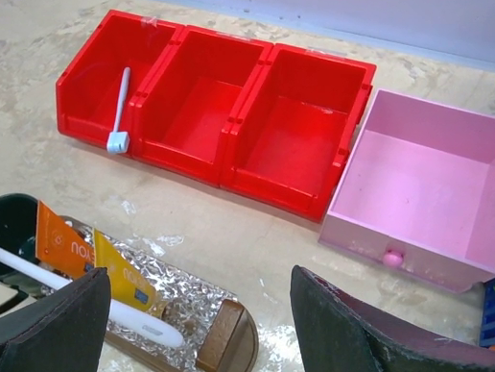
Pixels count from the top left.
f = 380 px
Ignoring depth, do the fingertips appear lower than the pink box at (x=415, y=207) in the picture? Yes
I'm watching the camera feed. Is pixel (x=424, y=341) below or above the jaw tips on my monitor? Below
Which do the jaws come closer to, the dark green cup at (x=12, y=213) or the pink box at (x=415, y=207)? The dark green cup
